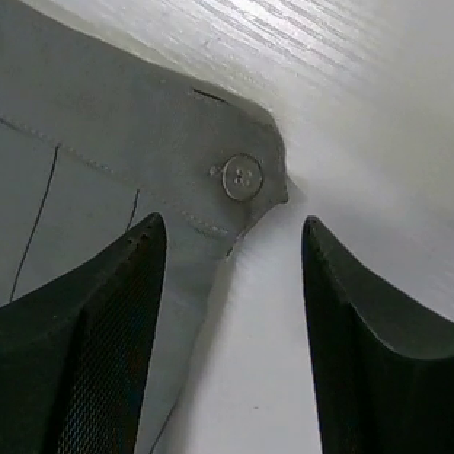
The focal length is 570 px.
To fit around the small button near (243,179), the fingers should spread 1.3 cm.
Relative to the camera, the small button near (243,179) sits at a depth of 19.0 cm.
